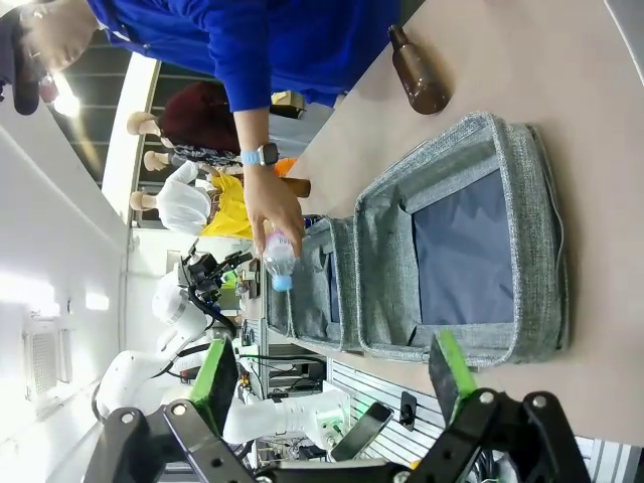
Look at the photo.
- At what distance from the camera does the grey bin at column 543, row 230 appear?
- 25.8 cm
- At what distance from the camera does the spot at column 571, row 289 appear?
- 27.4 cm
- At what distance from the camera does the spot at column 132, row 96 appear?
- 493.5 cm
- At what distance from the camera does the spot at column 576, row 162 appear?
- 26.8 cm
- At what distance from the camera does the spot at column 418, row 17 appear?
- 50.0 cm
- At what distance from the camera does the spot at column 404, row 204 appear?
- 52.1 cm
